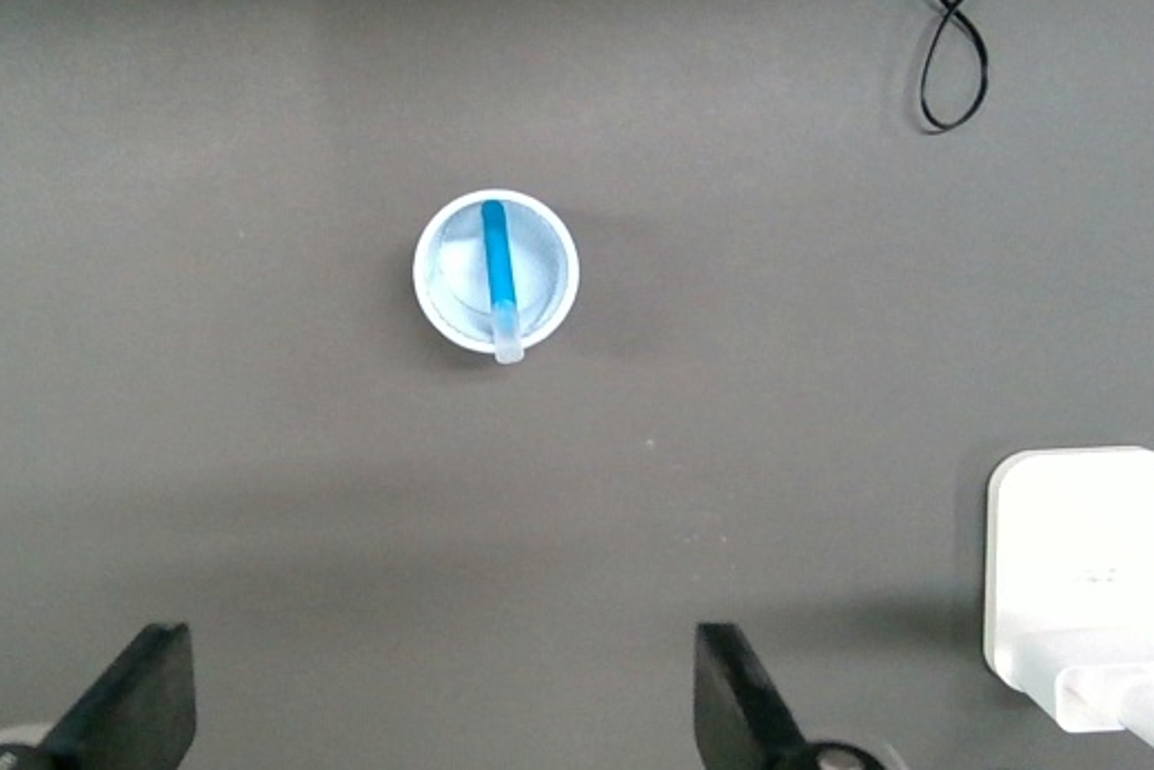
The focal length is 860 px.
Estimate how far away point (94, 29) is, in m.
0.563
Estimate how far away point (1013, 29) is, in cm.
53.4
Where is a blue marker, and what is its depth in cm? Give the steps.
Pixel: (493, 216)
Endpoints: (490, 200), (510, 363)
Apparent span = √((510 - 490)² + (363 - 200)²) = 164 px
True span ≈ 10.1 cm
Distance = focal length × true span / apparent span = 860 × 10.1 / 164 = 53.0 cm
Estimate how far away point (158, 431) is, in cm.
60.6
